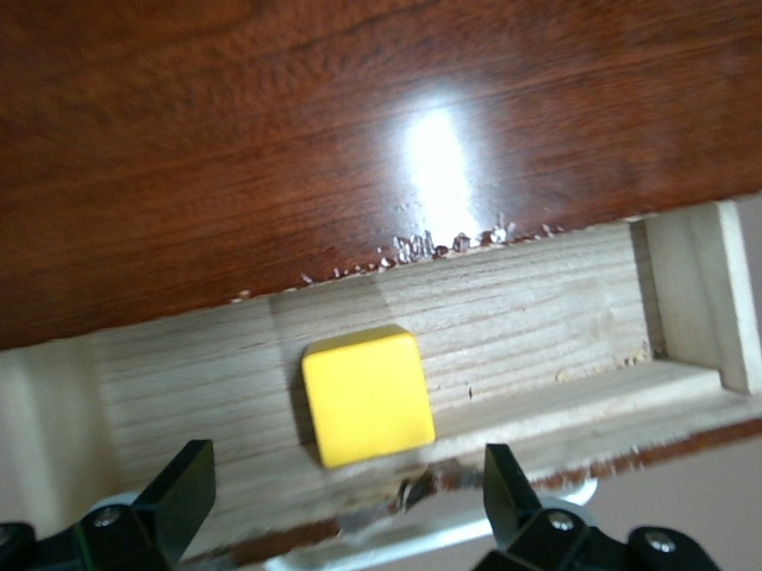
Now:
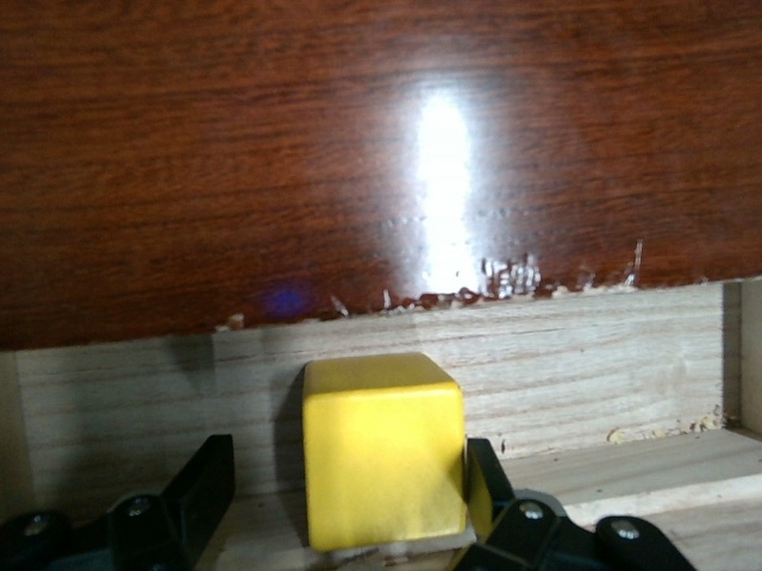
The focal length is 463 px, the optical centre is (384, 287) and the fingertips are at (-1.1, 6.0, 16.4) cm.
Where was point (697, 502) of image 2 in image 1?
[616, 410]
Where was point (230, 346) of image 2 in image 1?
[249, 336]
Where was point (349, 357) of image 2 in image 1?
[339, 335]
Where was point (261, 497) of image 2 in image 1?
[285, 449]
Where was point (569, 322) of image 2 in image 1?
[510, 288]
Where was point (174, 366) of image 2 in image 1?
[210, 356]
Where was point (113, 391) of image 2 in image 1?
[166, 380]
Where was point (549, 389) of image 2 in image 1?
[501, 343]
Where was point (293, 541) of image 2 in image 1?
[311, 468]
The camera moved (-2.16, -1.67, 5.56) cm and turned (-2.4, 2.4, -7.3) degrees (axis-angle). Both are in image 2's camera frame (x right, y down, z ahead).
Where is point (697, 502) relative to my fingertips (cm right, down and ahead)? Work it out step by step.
Same point in image 1: (616, 410)
Lens distortion: small
With the camera's turn undone = (616, 410) rotated by (2.4, -2.4, 7.3) degrees = (574, 414)
Disparity in x = 574 − 697 = -123 px
Pixels from centre = 574 − 384 = 190 px
Depth = (focal length × move right − pixels from centre × move ahead) / disparity = (463 × (-2.16) − 190 × 5.56) / (-123) = (-1000.08 − 1056.4) / (-123) = -2056.48 / (-123) = 16.7 cm
Right of the camera ≈ 11.5 cm
Down from the camera ≈ 7.9 cm
From the fingertips = (right, down, depth) − fingertips = (11.5, 7.9, 16.7) − (-1.1, 6.0, 16.4) = (12.6, 1.9, 0.3) cm
Would closing now pinch that exact spot? no
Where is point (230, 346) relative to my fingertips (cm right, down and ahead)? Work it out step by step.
Same point in image 1: (249, 336)
Lens distortion: small
With the camera's turn undone = (249, 336) rotated by (2.4, -2.4, 7.3) degrees = (224, 298)
Disparity in y = 298 − 346 = -48 px
Pixels from centre = 298 − 287 = 11 px
Depth = (focal length × move down − pixels from centre × move ahead) / disparity = (463 × (-1.67) − 11 × 5.56) / (-48) = (-773.21 − 61.16) / (-48) = -834.37 / (-48) = 17.4 cm
Right of the camera = (x − centre x) × depth / focal length = (230 − 384) × 17.4 / 463 = -5.8 cm
Down from the camera = (y − centre y) × depth / focal length = (346 − 287) × 17.4 / 463 = 2.2 cm
From the fingertips = (right, down, depth) − fingertips = (-5.8, 2.2, 17.4) − (-1.1, 6.0, 16.4) = (-4.7, -3.8, 1.0) cm
Would closing now pinch that exact spot? no
